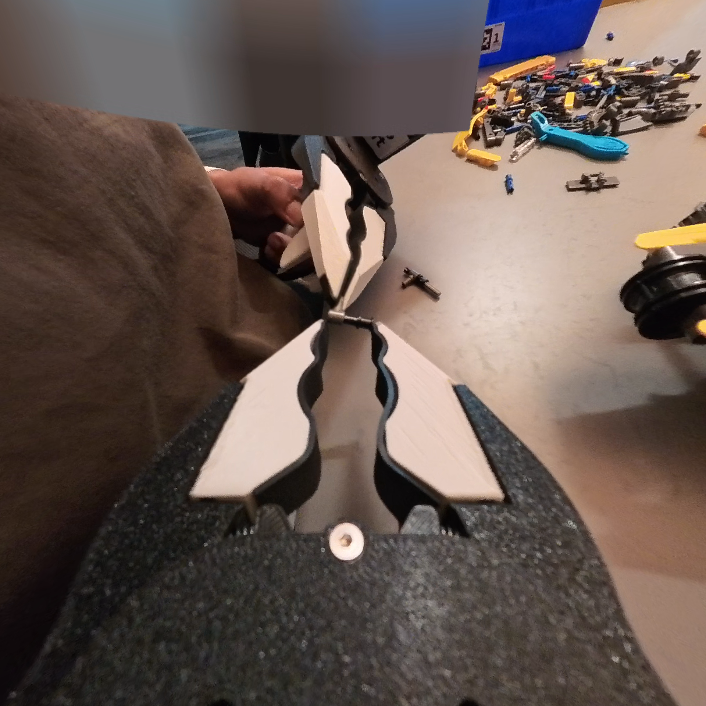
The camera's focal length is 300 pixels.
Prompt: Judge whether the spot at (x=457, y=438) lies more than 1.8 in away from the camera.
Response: yes

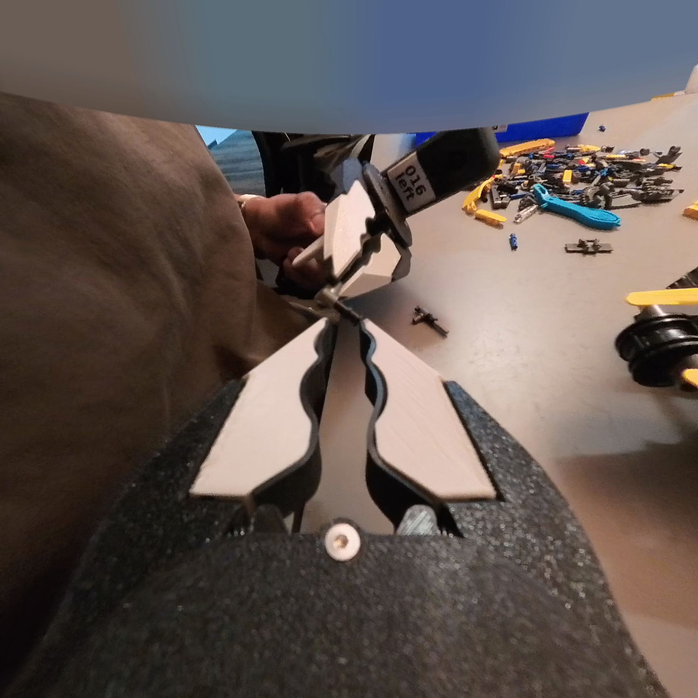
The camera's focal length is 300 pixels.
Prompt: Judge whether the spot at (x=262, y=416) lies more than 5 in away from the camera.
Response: no

